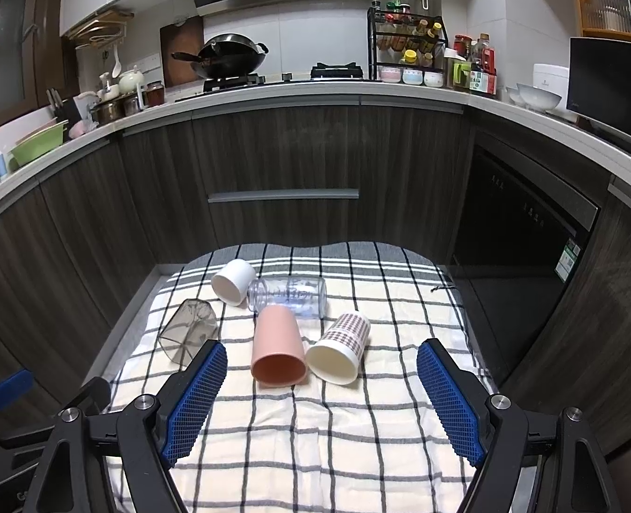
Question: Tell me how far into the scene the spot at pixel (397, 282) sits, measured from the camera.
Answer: roughly 20.8 inches

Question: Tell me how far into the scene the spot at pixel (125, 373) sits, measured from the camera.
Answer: roughly 14.6 inches

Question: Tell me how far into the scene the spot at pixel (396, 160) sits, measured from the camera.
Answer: roughly 36.9 inches

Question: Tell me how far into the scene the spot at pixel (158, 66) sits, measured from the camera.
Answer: roughly 46.8 inches

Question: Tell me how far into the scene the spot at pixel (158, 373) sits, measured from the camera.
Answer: roughly 14.8 inches

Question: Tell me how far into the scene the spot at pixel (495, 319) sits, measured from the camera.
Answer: roughly 28.6 inches

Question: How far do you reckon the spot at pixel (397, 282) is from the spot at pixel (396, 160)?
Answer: roughly 22.6 inches

